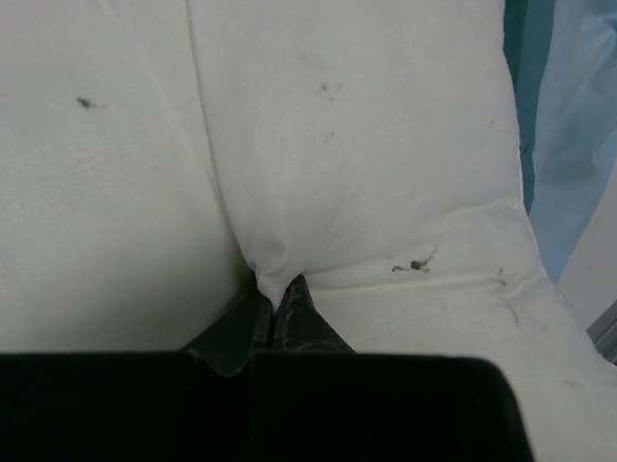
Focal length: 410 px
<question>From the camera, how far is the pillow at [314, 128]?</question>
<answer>approximately 14.1cm</answer>
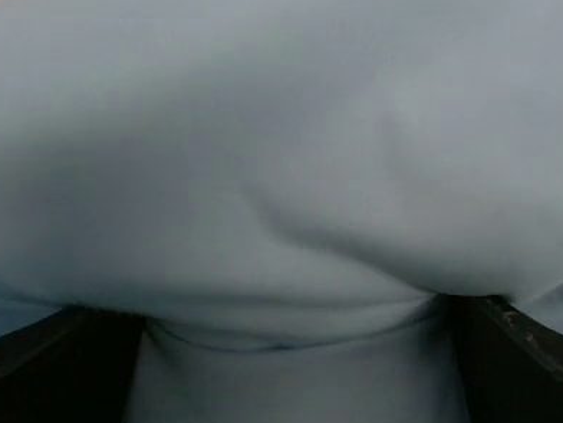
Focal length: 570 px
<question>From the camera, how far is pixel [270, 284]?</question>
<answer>approximately 12.3cm</answer>
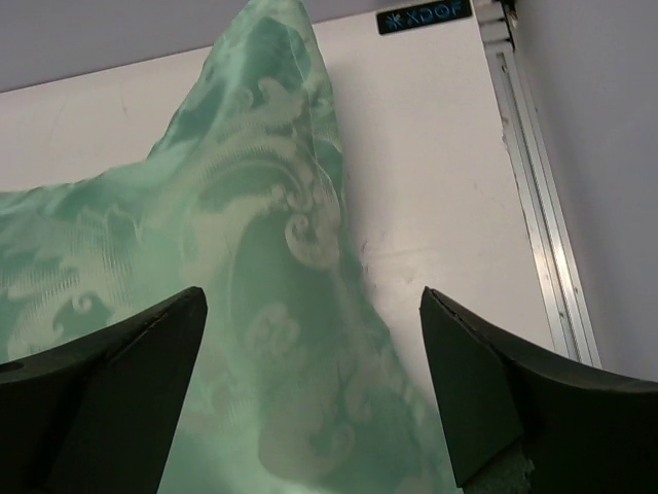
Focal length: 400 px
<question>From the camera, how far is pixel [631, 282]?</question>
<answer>approximately 34.1cm</answer>
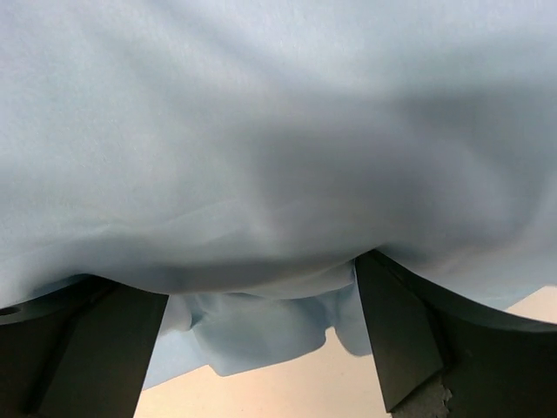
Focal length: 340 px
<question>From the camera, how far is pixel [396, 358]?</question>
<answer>approximately 10.1cm</answer>
